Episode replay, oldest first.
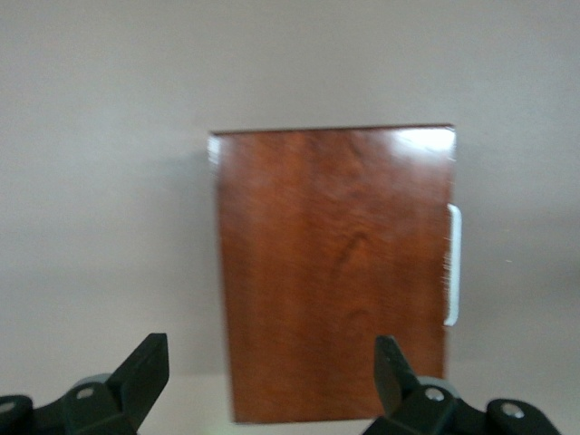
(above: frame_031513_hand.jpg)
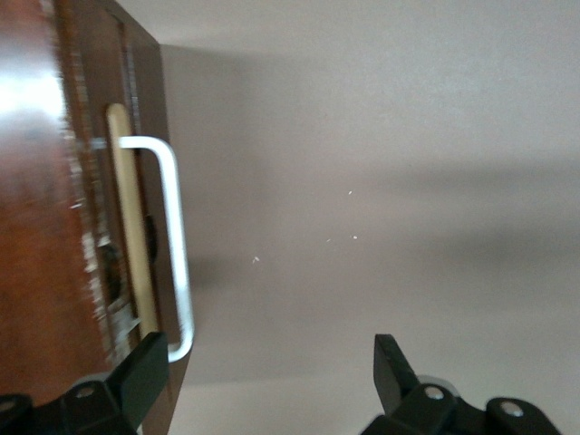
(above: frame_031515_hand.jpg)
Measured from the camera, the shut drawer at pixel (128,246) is 23.3 cm away.
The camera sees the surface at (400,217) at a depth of 42.2 cm.
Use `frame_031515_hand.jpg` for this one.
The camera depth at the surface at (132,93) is 25.6 cm.
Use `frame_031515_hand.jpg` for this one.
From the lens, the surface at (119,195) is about 22.4 cm away.
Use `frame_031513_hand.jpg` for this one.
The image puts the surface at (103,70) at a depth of 55.7 cm.
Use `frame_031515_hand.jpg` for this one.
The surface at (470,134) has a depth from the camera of 40.4 cm.
